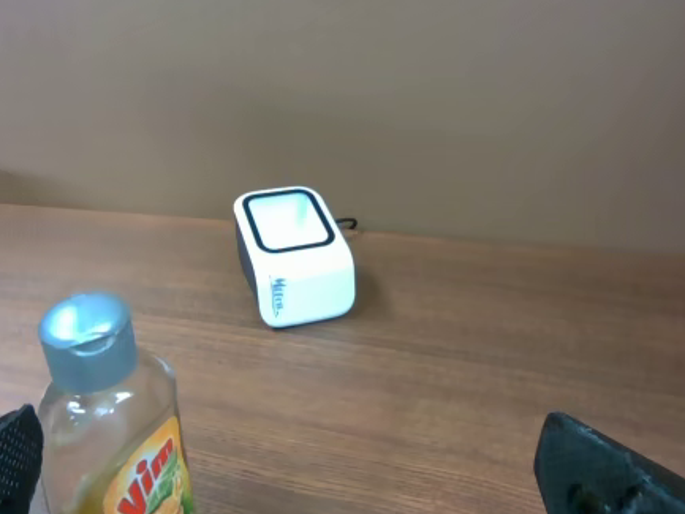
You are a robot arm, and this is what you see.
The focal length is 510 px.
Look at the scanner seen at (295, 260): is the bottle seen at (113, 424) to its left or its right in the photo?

Left.

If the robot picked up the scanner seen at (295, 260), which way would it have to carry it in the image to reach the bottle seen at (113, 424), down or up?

Down.

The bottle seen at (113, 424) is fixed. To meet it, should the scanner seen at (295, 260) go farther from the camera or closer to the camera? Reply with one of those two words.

Closer.

